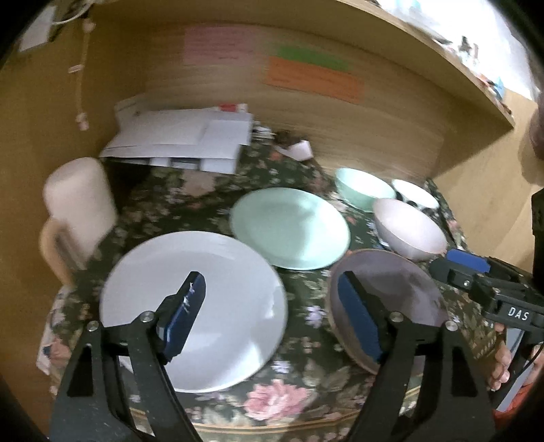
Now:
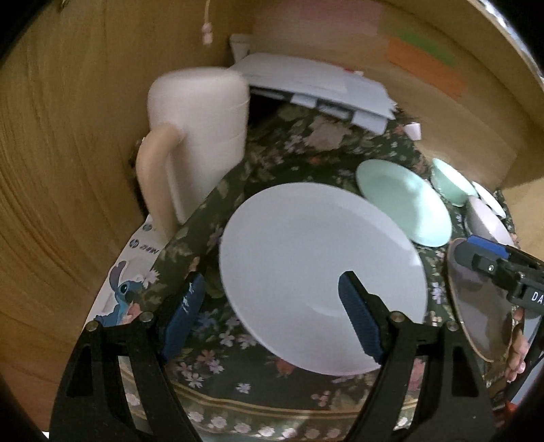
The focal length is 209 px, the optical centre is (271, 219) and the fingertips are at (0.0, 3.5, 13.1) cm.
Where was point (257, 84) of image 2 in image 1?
[122, 156]
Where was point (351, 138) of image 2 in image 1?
[223, 178]
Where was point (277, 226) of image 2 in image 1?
[147, 275]
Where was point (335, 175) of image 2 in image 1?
[211, 217]
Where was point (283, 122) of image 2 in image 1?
[158, 179]
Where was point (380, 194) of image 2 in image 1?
[260, 225]
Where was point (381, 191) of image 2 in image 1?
[263, 221]
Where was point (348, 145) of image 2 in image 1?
[223, 185]
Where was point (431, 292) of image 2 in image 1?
[306, 317]
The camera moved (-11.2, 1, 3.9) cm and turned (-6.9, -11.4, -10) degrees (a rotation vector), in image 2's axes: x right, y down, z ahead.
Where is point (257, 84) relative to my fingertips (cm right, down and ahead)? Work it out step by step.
Match in image 1: (122, 156)
Lens distortion: too large to triangulate
Estimated depth ≈ 19.3 cm
Right of the camera ≈ -1.6 cm
Down from the camera ≈ -14.6 cm
From the fingertips = (right, down, depth) − fingertips = (-1.6, -14.6, 19.3) − (0.0, 3.5, 13.1) = (-1.6, -18.1, 6.2) cm
Would closing now pinch that exact spot? no
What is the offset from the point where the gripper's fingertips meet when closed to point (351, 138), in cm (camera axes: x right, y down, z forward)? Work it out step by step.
Match in image 1: (223, 178)
Lens distortion: too large to triangulate
Estimated depth ≈ 26.6 cm
Right of the camera ≈ 11.4 cm
Down from the camera ≈ -11.5 cm
From the fingertips = (right, down, depth) − fingertips = (11.4, -11.5, 26.6) − (0.0, 3.5, 13.1) = (11.4, -15.0, 13.5) cm
Would closing now pinch that exact spot? no
